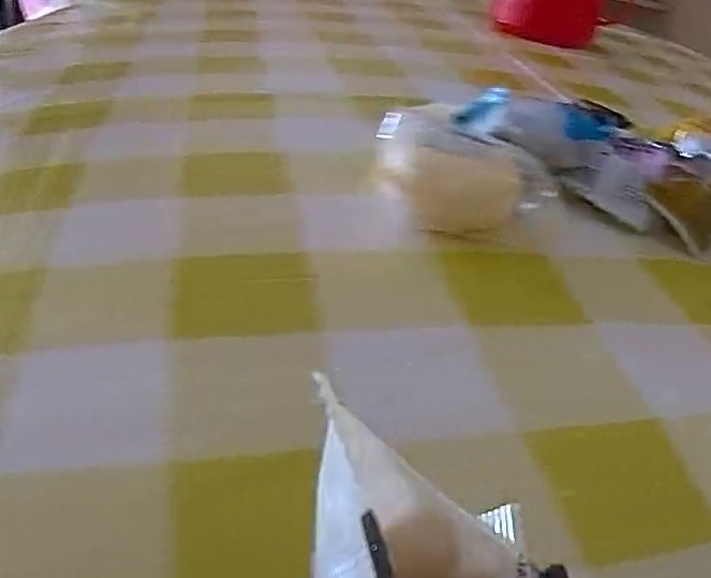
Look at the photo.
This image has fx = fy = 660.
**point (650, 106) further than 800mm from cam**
No.

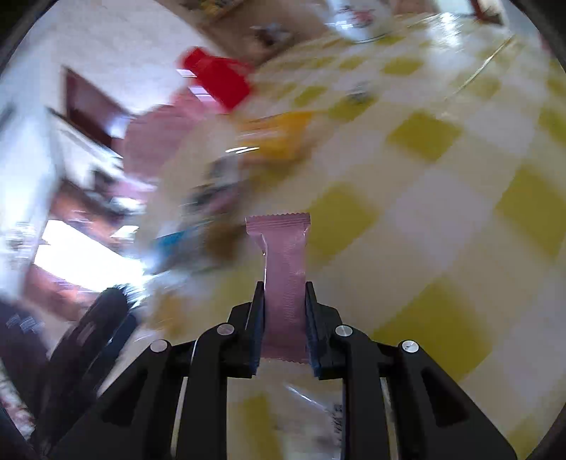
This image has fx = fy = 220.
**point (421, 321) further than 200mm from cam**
No.

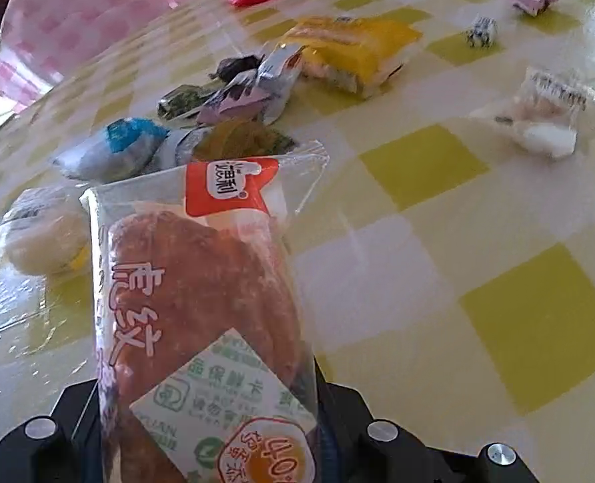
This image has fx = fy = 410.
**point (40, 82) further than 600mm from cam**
Yes.

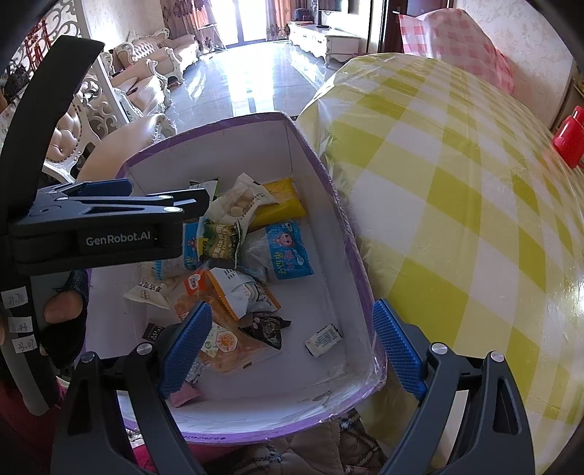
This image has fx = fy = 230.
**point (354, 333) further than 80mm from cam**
Yes.

